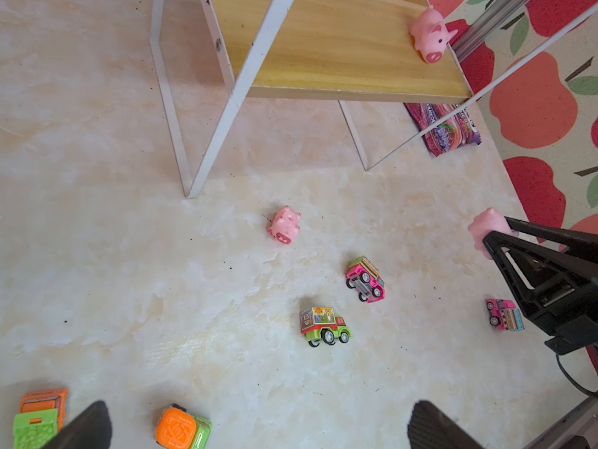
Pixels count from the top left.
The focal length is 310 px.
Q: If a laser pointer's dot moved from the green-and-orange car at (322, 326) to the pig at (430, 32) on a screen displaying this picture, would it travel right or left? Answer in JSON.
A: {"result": "right"}
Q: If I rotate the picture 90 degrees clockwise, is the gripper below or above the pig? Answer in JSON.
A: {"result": "above"}
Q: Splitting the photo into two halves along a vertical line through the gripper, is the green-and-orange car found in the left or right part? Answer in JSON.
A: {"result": "right"}
